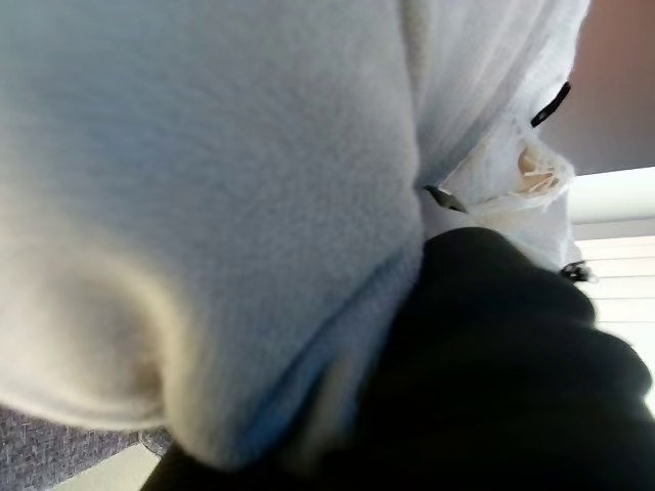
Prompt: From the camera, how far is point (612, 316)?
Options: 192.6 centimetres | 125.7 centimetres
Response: 125.7 centimetres

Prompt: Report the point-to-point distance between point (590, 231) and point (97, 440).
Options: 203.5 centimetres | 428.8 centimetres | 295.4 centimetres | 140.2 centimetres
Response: 140.2 centimetres

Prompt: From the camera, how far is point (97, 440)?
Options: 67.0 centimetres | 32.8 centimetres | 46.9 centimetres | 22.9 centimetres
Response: 32.8 centimetres

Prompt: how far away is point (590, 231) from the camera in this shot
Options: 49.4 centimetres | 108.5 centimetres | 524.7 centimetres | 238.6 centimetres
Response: 108.5 centimetres

